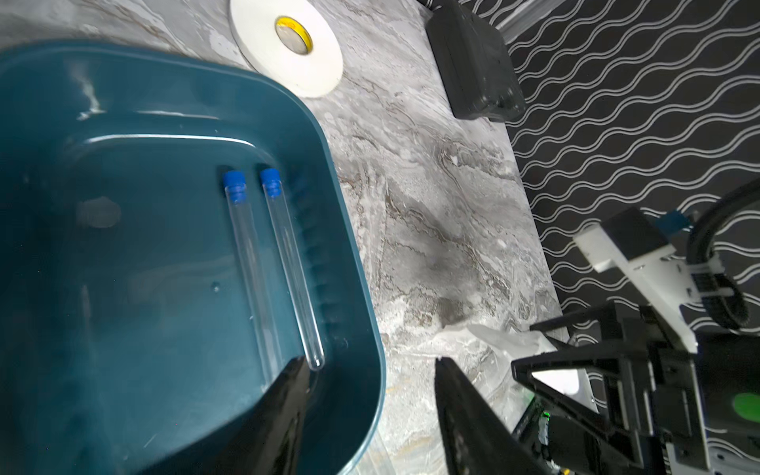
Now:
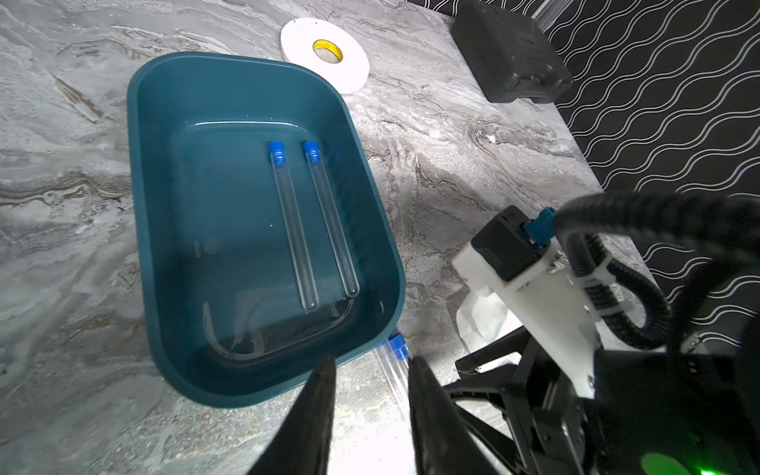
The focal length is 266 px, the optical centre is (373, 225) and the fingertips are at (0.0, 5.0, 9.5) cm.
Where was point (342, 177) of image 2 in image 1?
[312, 223]
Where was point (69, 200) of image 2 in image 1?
out of view
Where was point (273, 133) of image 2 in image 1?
[219, 152]
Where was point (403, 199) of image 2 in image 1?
[371, 236]
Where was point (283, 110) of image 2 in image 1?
[235, 123]
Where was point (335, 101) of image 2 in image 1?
[312, 131]
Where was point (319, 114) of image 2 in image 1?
[286, 139]
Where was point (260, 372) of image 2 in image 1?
out of view
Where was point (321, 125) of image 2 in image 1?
[288, 151]
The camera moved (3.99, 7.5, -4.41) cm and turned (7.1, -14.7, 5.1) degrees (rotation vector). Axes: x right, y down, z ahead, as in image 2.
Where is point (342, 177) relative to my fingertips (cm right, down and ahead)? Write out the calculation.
Same point in image 1: (312, 223)
Lens distortion: small
Corrected for the turn = (312, 223) rotated by (-7.1, 14.7, -5.1) degrees = (383, 258)
Parallax in y = 258 - 177 = 81 px
Pixels from centre = 258 - 225 = 33 px
Depth = (focal length · move down - pixels from centre · move ahead) / parallax = (266 · 7.5 - 33 · (-4.41)) / 81 = (1995 - (-145.53)) / 81 = 2140.53 / 81 = 26.4 cm
Right of the camera ≈ -3.2 cm
Down from the camera ≈ -4.4 cm
Offset = (right, down, depth) - fingertips = (-3.2, -4.4, 26.4) - (0.0, 5.0, 9.5) = (-3.2, -9.4, 16.9) cm
Is that point where the fingertips would close? no
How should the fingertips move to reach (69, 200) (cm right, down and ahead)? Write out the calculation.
Same point in image 1: out of view, so can't triangulate
Depth ≈ 19.6 cm
Right of the camera ≈ -22.5 cm
Down from the camera ≈ -1.7 cm
Offset = (right, down, depth) - fingertips = (-22.5, -1.7, 19.6) - (0.0, 5.0, 9.5) = (-22.5, -6.7, 10.1) cm
Is that point where the fingertips would close? no
